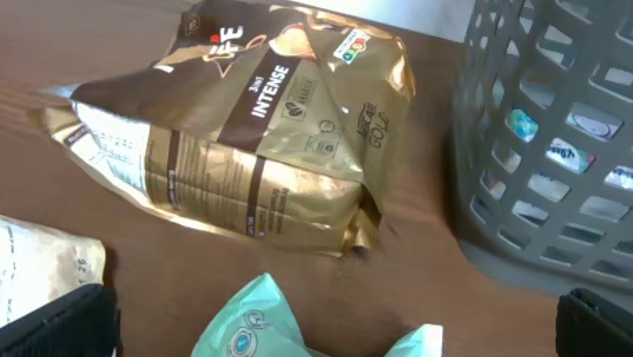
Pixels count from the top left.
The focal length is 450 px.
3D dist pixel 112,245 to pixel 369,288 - 160mm
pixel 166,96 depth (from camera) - 273mm
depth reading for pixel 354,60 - 365mm
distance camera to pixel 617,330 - 73mm
